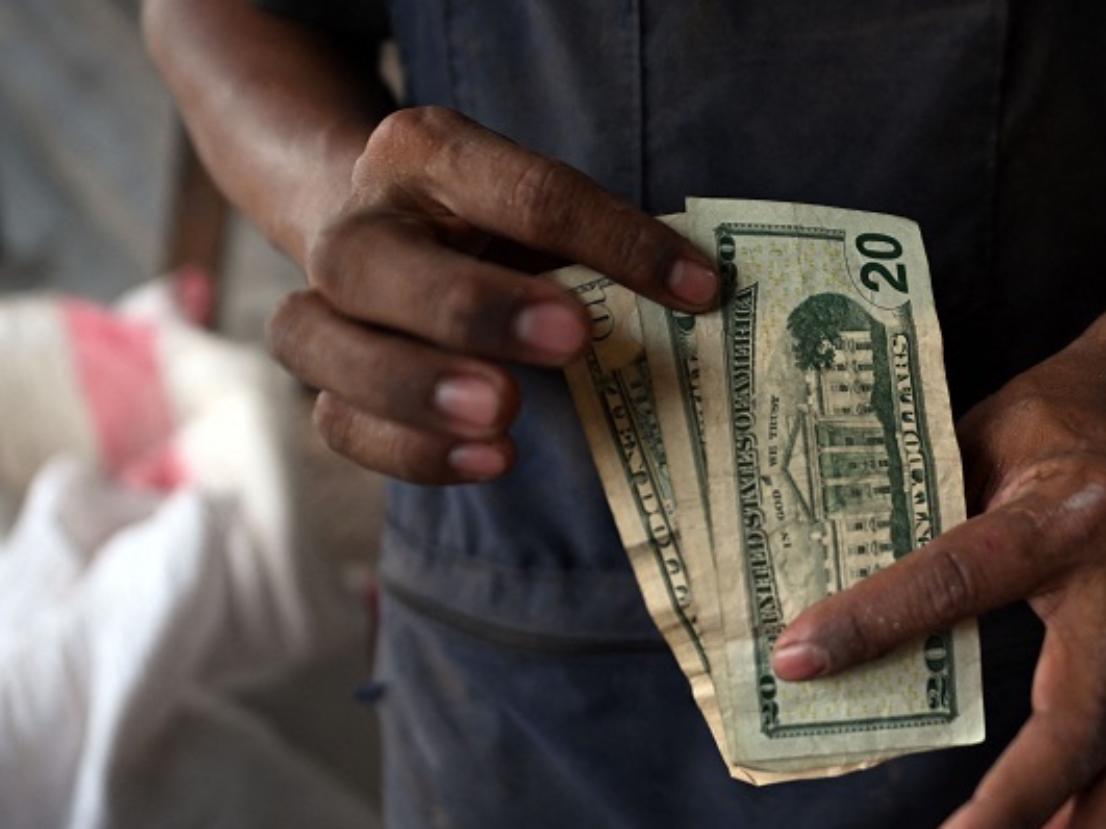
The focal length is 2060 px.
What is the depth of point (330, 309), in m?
0.483
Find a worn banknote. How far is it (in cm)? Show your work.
Pixel: (784, 475)
Endpoints: (738, 201), (830, 771)
Size in pixels = √((830 − 738)² + (771 − 201)²) = 577 px
Physical size ≈ 15.4 cm
Distance = focal length × physical size / size in pixels = 2060 × 15.4 / 577 = 55.0 cm
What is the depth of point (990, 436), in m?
0.536
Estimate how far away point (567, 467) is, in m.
0.590
